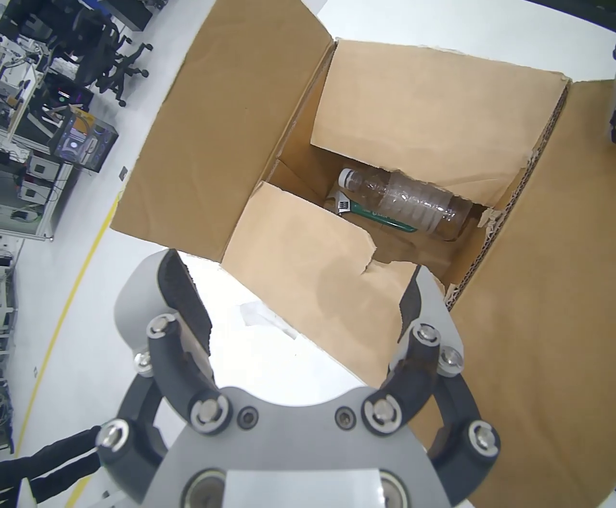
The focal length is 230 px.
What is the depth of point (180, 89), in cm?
21.3
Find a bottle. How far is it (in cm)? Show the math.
Position in the image: (420, 205)
Opposite edges: (340, 173), (466, 224)
Span in pixels = √((466 − 340)² + (224 − 173)²) = 136 px
Physical span ≈ 17.6 cm
Depth = focal length × physical span ÷ span in pixels = 230 × 17.6 ÷ 136 = 29.8 cm
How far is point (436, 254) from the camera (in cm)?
32.6
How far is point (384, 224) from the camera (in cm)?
35.9
